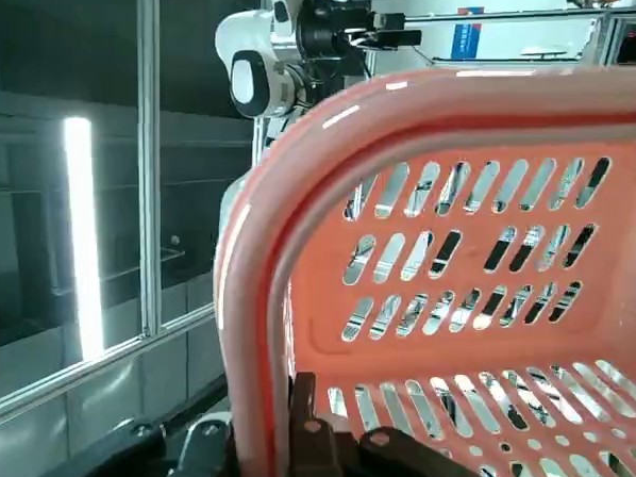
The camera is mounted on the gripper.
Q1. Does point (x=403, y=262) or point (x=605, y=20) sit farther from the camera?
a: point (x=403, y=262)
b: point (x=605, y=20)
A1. b

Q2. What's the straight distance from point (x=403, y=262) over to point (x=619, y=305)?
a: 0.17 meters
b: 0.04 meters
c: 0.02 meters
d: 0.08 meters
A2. a

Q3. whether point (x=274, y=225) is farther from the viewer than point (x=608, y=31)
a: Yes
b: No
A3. b

